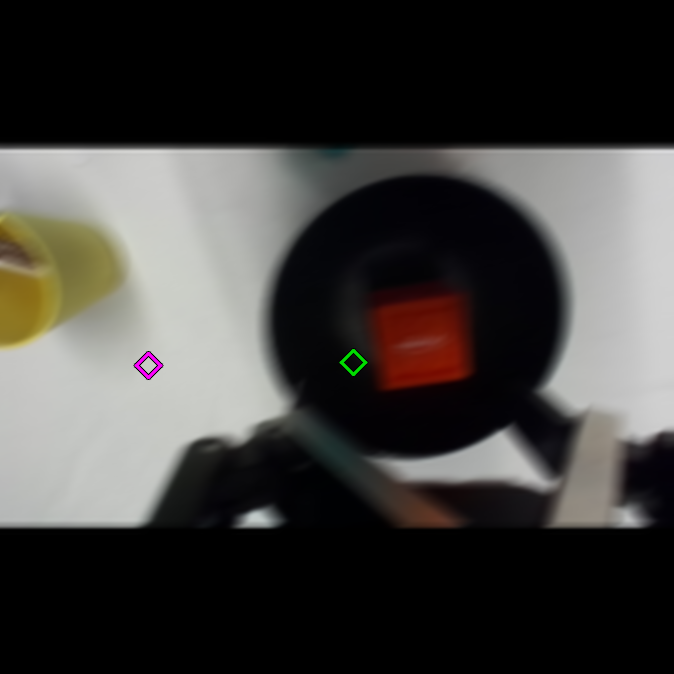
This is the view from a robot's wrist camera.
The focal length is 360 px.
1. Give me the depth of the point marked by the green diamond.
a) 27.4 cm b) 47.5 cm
a
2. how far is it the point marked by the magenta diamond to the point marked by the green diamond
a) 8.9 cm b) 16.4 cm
b
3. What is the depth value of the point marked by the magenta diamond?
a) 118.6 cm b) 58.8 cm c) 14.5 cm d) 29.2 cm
d
